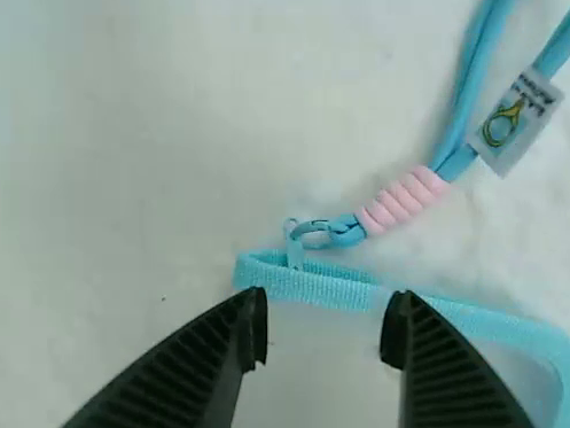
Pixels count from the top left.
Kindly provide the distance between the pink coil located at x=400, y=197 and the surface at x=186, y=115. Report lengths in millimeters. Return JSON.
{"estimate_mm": 94}
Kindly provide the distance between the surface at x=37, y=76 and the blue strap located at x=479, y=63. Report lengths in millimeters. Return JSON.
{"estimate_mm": 188}
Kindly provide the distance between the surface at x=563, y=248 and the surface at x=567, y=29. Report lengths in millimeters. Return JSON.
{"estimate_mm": 71}
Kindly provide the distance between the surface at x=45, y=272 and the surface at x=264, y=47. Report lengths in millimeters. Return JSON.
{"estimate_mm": 142}
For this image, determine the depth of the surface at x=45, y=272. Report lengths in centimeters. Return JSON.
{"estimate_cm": 24.1}
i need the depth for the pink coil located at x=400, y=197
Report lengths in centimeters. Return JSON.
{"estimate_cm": 19.0}
